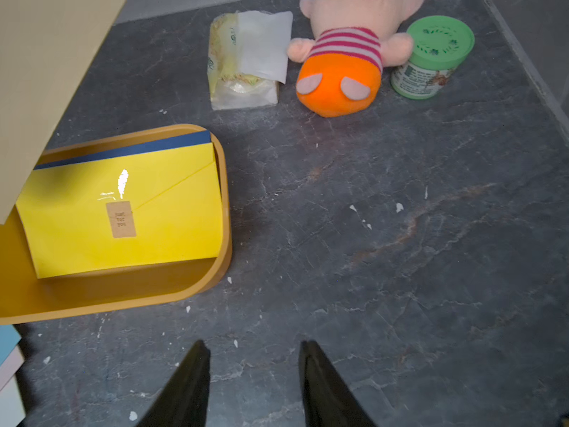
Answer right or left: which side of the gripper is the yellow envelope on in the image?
Left.
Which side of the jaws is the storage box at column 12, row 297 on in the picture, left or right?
Left.
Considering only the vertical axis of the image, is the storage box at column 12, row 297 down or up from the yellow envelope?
Down.
